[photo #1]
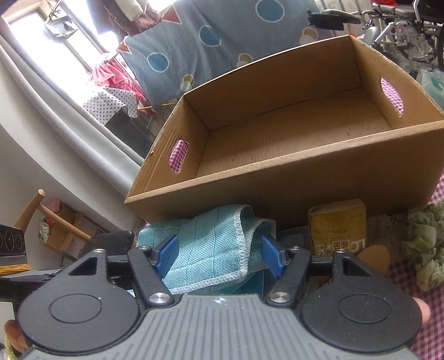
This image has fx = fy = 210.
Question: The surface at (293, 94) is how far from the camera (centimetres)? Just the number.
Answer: 36.0

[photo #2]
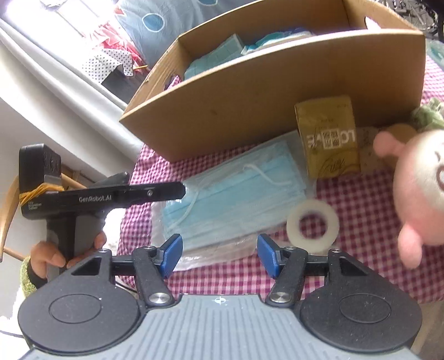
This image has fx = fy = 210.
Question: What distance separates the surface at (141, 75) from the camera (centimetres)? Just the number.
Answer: 181.2

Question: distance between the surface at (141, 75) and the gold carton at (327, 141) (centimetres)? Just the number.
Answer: 221.1

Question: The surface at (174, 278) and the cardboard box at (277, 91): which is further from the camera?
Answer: surface at (174, 278)

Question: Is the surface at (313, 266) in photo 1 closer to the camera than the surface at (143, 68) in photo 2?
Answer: yep

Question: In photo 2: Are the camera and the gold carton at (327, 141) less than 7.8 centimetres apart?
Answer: nope

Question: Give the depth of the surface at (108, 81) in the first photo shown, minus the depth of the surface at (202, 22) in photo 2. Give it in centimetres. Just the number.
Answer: 33.4

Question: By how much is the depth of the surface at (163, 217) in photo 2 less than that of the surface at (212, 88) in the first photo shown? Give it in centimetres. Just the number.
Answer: 11.1

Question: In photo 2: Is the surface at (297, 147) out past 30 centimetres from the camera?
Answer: nope

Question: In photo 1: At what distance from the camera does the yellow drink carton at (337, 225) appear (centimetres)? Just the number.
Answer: 15.7

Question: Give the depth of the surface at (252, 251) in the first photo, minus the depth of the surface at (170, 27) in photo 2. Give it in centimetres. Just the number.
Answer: -122.3

